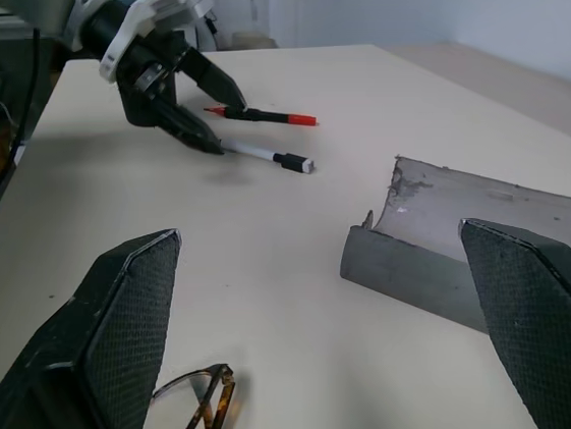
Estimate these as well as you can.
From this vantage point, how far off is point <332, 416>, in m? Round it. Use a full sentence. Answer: Point <332, 416> has a depth from the camera of 0.19 meters.
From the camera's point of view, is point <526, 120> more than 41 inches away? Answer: No.
